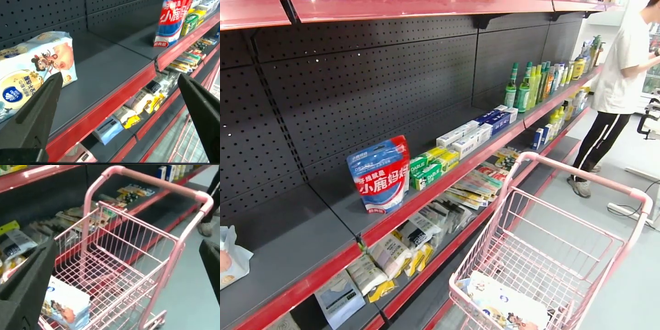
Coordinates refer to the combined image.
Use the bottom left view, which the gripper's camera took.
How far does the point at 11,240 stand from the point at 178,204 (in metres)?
1.706

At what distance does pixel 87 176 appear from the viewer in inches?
46.84

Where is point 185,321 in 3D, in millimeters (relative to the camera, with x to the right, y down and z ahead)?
(504, 497, 1213)

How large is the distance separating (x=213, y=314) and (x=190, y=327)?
20.7cm

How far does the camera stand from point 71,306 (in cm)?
50.7

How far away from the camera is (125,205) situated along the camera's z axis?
4.082 ft

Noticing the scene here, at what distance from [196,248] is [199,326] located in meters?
0.700

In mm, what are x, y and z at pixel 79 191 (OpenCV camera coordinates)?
(-195, -356, 1201)

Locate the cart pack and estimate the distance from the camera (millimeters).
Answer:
(65, 304), 511 millimeters

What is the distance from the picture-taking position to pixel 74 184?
3.773 ft

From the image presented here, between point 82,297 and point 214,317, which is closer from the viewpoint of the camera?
point 82,297

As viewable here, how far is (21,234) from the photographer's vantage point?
35.51 inches

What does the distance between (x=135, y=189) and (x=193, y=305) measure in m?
0.934

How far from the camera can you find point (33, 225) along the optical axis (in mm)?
1027

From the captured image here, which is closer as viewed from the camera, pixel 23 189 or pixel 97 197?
pixel 23 189

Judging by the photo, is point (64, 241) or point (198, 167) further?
point (198, 167)

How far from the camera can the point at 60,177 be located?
1.062m

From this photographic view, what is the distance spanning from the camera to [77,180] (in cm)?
115.4
